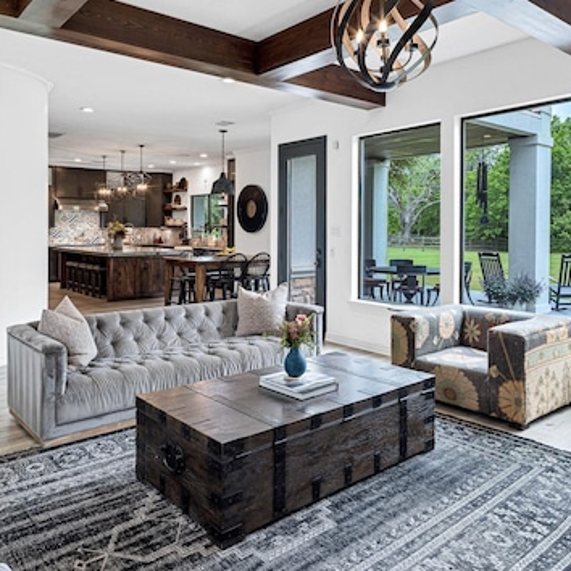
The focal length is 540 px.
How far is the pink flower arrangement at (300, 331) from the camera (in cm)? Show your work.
Edges: (298, 313), (298, 347)
True span ≈ 18.4 cm
Span in pixels = 347 − 313 = 34 px
Distance = focal length × true span ÷ span in pixels = 540 × 18.4 ÷ 34 = 292.2 cm
